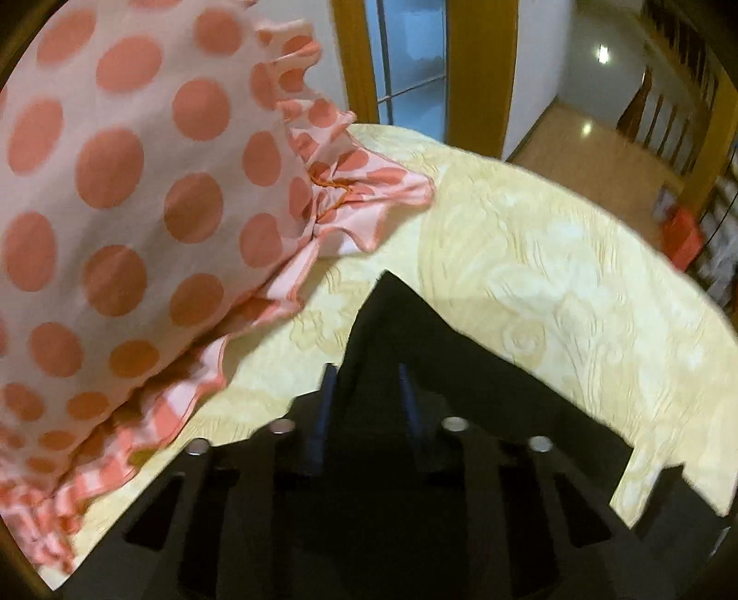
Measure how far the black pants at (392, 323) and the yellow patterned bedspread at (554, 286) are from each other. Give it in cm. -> ~8.7 centimeters
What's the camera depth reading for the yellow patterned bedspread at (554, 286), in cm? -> ~12.4 centimeters
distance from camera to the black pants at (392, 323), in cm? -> ~12.5 centimeters
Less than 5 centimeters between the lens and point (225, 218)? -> No
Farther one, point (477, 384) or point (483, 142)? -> Point (483, 142)
